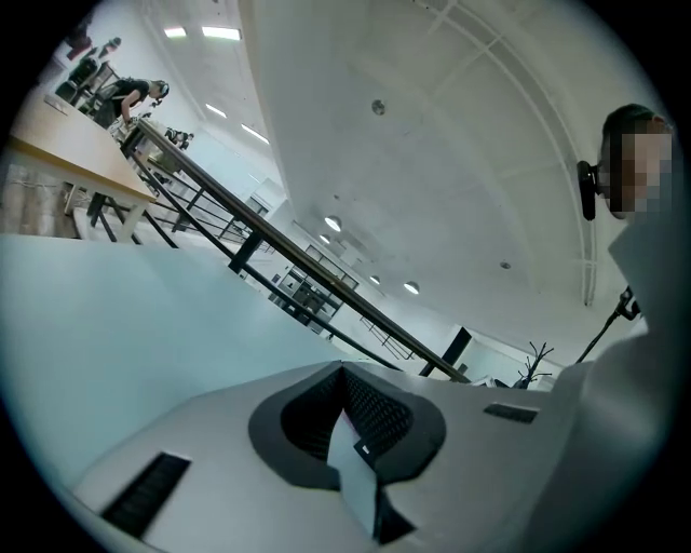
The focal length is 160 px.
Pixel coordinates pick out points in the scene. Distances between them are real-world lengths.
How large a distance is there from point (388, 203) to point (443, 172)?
1537 mm

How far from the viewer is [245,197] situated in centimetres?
413.1

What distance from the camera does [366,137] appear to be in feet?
8.042

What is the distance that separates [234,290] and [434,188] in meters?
3.343

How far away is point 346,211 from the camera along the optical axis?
4.873 meters

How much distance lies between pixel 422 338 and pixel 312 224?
594.1cm

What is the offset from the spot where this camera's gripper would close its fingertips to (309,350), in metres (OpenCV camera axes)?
(-0.137, 0.221, 0.436)

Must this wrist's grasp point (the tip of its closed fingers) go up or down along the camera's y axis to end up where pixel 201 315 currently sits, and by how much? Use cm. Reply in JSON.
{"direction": "down", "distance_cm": 3.9}

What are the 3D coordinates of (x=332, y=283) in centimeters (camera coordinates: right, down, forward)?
(-6.7, 4.7, 81.3)

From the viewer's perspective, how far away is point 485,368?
3399 millimetres

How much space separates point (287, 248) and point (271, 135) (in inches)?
108.82

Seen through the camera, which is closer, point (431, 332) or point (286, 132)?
point (286, 132)

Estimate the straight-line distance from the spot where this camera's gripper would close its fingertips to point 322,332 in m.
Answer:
7.887

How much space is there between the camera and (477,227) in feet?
8.382

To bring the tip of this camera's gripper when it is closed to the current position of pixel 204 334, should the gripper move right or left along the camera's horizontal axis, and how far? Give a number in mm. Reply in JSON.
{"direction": "left", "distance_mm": 288}

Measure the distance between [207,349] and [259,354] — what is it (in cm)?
12.8

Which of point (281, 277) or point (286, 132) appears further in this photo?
point (281, 277)

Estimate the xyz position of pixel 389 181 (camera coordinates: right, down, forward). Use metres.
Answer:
(0.921, -1.940, 3.094)

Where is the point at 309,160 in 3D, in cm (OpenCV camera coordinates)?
(-79.7, -252.8, 313.9)

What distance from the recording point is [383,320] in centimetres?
89.1

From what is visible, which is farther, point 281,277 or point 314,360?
point 281,277

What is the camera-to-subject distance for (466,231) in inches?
110.41

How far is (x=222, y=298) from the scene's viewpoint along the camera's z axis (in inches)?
16.20

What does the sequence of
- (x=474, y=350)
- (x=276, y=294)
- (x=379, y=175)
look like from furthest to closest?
(x=474, y=350), (x=379, y=175), (x=276, y=294)

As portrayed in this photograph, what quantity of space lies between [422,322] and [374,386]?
589.5 centimetres

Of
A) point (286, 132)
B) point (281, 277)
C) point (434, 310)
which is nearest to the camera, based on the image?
point (286, 132)

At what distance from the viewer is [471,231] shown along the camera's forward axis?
107.44 inches
